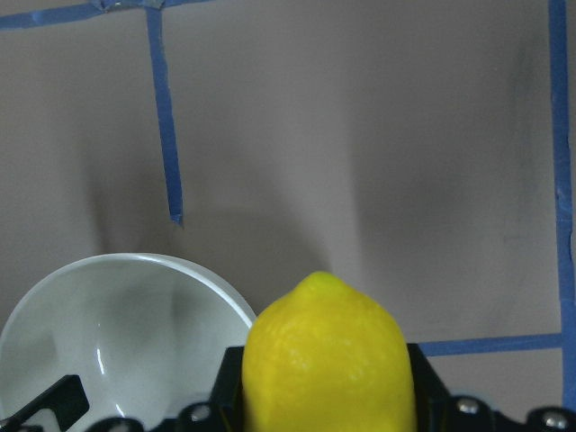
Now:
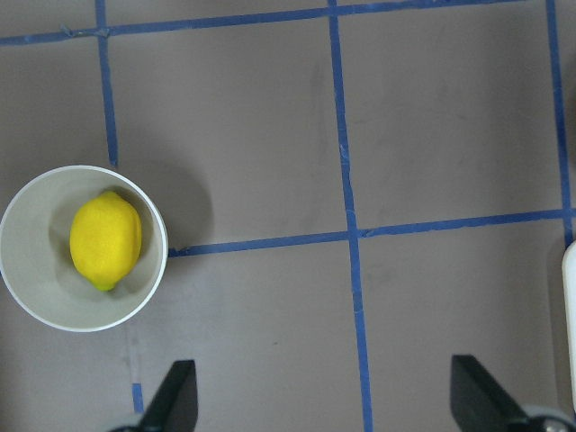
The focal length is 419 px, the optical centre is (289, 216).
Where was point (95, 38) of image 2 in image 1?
[142, 11]
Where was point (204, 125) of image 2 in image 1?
[322, 156]
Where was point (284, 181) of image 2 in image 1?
[456, 249]
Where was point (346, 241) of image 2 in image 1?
[558, 350]
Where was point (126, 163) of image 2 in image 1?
[195, 218]
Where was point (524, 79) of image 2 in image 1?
out of view
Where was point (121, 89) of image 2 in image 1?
[186, 97]
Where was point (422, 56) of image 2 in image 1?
out of view
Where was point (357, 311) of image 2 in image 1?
out of view
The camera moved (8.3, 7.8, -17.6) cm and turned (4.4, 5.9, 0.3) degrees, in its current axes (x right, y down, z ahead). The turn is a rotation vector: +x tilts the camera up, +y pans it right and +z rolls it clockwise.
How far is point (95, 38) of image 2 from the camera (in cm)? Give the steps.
In image 1: (142, 11)
Lens distortion: small
With the camera's turn undone = (142, 11) rotated by (-4.4, -5.9, -0.3) degrees = (97, 43)
Disparity in y = 43 - 38 = 5 px, too small to triangulate
Depth: about 43.4 cm
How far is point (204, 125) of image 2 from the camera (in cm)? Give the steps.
In image 1: (322, 156)
Lens distortion: small
With the camera's turn undone = (322, 156) rotated by (-4.4, -5.9, -0.3) degrees = (278, 189)
Disparity in x = 278 - 204 = 74 px
Pixels from centre = 278 - 289 = -11 px
Depth = (focal length * move right - pixels from centre * move ahead) / disparity = (419 * 8.3 - (-11) * (-17.6)) / 74 = (3477.7 - 193.6) / 74 = 3284.1 / 74 = 44.4 cm
